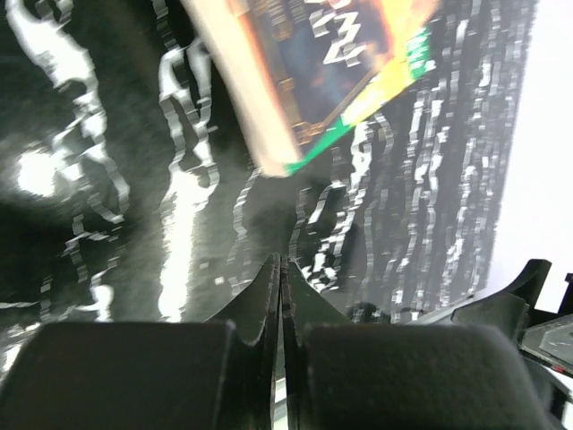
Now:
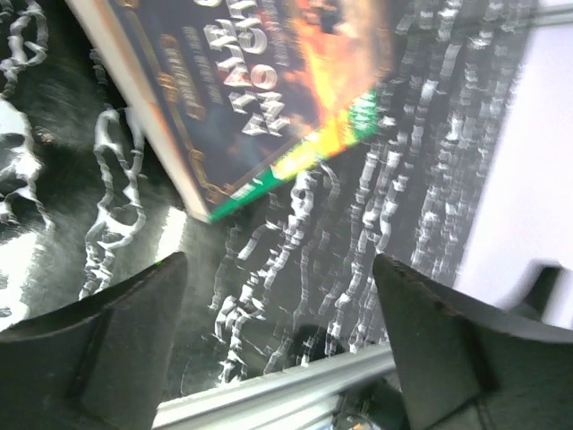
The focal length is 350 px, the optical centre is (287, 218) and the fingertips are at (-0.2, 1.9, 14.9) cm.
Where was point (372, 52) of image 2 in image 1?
out of view
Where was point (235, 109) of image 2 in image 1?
[315, 34]
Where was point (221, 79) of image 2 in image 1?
out of view
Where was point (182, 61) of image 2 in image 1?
out of view
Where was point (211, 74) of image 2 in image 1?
out of view
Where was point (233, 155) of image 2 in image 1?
[318, 88]
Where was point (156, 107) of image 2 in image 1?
[247, 21]
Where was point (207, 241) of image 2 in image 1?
[279, 204]
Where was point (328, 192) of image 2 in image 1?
[383, 145]
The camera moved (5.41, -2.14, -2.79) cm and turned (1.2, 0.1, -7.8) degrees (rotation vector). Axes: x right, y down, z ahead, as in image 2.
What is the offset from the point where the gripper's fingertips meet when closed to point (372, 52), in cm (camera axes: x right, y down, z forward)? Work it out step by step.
Match in image 1: out of view, so can't triangulate
Estimated depth ≈ 26.8 cm
Right of the camera = (x - centre x) * depth / focal length = (372 - 287) * 26.8 / 350 = 6.5 cm
Down from the camera = (y - centre y) * depth / focal length = (52 - 218) * 26.8 / 350 = -12.7 cm
Offset = (right, down, depth) - fingertips = (6.5, -12.7, 26.8) - (-0.2, 1.9, 14.9) = (6.7, -14.6, 11.9) cm
Between the fingers? no
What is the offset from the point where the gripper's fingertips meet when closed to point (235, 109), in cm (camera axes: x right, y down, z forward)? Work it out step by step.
Match in image 1: (315, 34)
Lens distortion: small
Corrected for the turn = (315, 34) rotated by (-1.2, -0.1, 7.8) degrees = (338, 49)
Shift in x = 338 - 235 = 103 px
Pixels from centre = 338 - 287 = 51 px
Depth = (focal length * move right - pixels from centre * move ahead) / shift = (350 * 5.41 - 51 * (-2.79)) / 103 = (1893.5 - (-142.29)) / 103 = 2035.79 / 103 = 19.8 cm
Right of the camera = (x - centre x) * depth / focal length = (235 - 287) * 19.8 / 350 = -2.9 cm
Down from the camera = (y - centre y) * depth / focal length = (109 - 218) * 19.8 / 350 = -6.2 cm
Offset = (right, down, depth) - fingertips = (-2.9, -6.2, 19.8) - (-0.2, 1.9, 14.9) = (-2.7, -8.1, 4.9) cm
Between the fingers? no
